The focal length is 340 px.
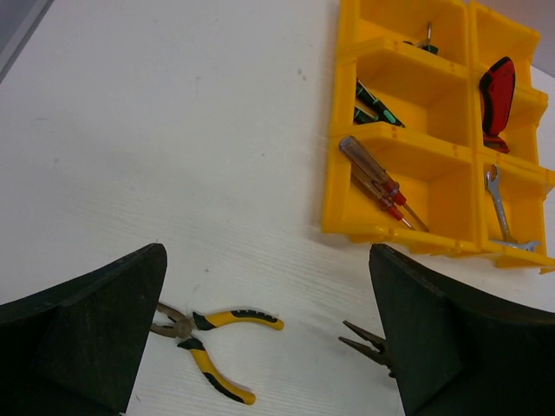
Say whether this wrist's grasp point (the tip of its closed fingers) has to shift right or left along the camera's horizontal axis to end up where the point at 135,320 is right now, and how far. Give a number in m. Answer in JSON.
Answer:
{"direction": "left", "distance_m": 0.045}

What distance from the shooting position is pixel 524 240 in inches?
19.01

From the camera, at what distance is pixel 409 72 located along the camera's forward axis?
0.443 metres

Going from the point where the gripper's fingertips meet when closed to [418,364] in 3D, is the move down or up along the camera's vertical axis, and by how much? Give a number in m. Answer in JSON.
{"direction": "down", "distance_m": 0.028}

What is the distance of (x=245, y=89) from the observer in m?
0.427

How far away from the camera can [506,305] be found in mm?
78

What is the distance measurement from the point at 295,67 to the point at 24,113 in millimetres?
319

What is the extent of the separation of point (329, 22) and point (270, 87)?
0.154 m

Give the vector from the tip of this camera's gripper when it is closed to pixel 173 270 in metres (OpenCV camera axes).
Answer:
(-0.106, 0.045, 0.204)

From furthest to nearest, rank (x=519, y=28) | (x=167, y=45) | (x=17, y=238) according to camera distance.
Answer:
1. (x=519, y=28)
2. (x=167, y=45)
3. (x=17, y=238)

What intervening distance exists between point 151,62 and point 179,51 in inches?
1.48

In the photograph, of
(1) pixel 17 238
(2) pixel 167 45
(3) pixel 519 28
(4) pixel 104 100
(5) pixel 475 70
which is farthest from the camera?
(3) pixel 519 28

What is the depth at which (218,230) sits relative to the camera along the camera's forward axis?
377 millimetres

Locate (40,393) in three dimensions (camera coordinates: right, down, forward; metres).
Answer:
(-0.053, 0.040, 0.074)

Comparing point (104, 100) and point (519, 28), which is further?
point (519, 28)

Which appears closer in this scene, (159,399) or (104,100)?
(159,399)

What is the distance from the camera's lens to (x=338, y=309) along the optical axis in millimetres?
397

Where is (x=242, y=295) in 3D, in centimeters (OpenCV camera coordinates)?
(-4.1, 9.0, 36.8)

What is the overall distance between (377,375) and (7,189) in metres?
0.440

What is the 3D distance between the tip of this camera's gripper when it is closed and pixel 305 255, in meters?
0.255

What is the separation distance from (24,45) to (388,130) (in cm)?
40.8

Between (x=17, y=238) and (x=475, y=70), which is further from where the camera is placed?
(x=475, y=70)

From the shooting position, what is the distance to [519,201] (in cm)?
49.8

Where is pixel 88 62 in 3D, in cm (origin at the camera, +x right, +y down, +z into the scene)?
(-21.5, -16.8, 37.6)

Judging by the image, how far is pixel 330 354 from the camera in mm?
382

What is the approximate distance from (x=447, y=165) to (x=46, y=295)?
1.430 ft

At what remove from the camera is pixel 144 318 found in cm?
12.7
